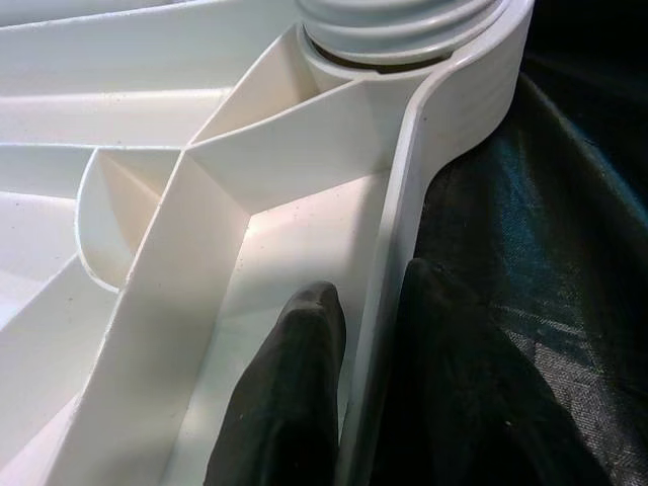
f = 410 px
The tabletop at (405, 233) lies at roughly 92mm from the camera.
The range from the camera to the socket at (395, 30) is 96mm.
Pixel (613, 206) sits 111mm from the camera.
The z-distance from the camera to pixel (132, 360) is 106mm.
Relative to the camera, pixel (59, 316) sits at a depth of 132mm.
